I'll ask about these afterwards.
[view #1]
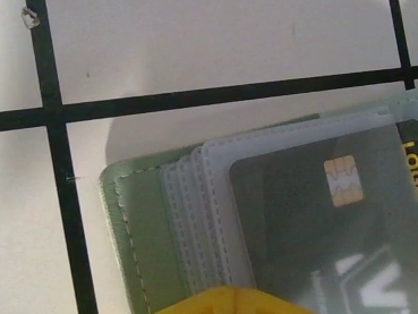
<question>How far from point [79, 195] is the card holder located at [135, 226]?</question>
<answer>Roughly 1.3cm in a straight line.</answer>
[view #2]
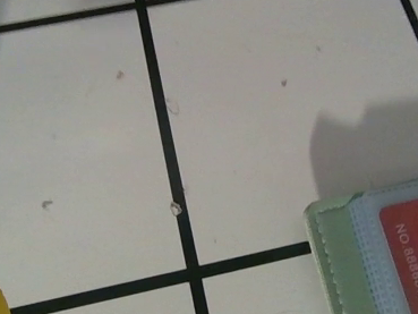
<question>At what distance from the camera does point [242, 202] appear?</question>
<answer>Depth: 14.5cm.</answer>
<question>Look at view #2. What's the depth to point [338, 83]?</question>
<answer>Maybe 15.8cm.</answer>
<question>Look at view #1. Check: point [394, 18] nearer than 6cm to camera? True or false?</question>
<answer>false</answer>
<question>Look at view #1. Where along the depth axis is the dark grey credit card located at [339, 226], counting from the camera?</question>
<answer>I'd estimate 10.3cm.</answer>
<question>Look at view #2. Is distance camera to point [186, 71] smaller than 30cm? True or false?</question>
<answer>true</answer>
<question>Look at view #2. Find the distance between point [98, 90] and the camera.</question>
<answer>Estimated at 15.7cm.</answer>
